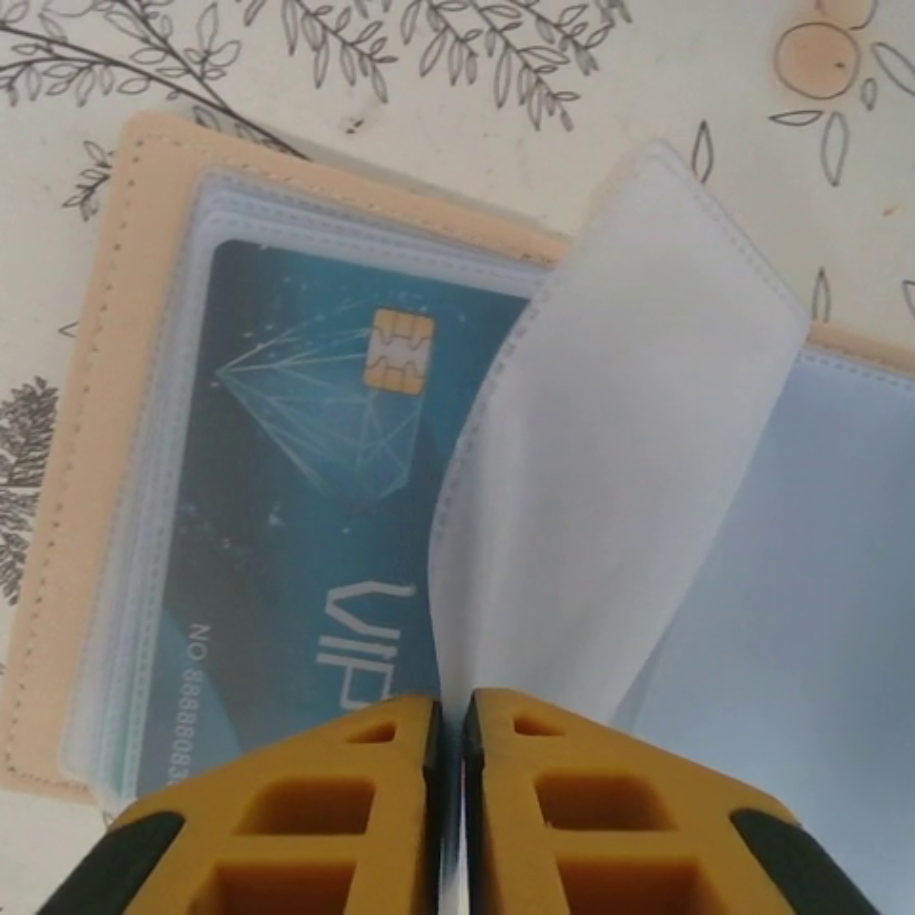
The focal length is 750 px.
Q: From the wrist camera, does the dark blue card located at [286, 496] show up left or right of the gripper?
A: left
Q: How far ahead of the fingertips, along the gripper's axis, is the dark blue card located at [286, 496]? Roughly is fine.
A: approx. 3 cm
